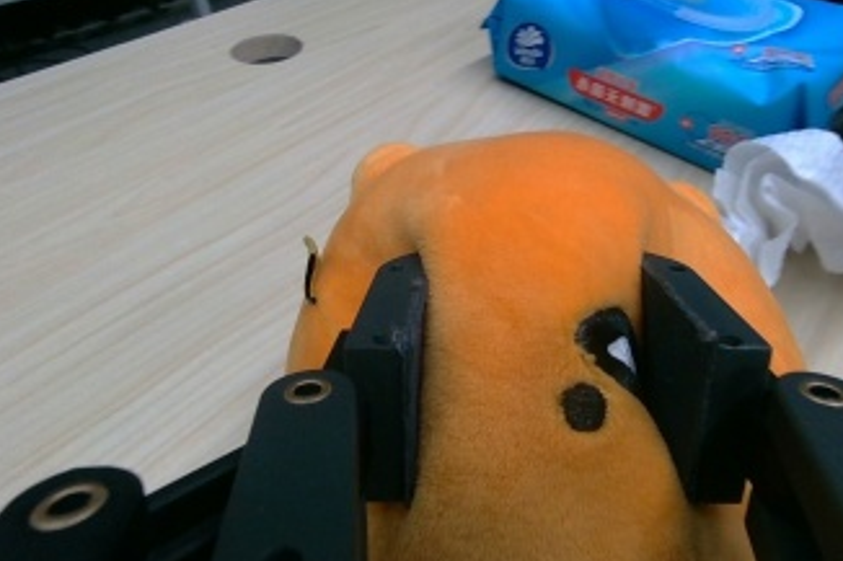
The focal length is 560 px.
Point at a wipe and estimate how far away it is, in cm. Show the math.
Pixel: (795, 200)
Edge pixels: (832, 134), (838, 273)
Span in pixels = √((838 − 832)² + (273 − 134)²) = 139 px
Physical span ≈ 5.5 cm
Depth = focal length × physical span / span in pixels = 560 × 5.5 / 139 = 22.2 cm
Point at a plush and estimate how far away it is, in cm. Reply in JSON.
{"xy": [531, 213], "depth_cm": 9.3}
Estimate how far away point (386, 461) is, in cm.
7.3
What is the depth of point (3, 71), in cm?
174.0
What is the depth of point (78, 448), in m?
0.19
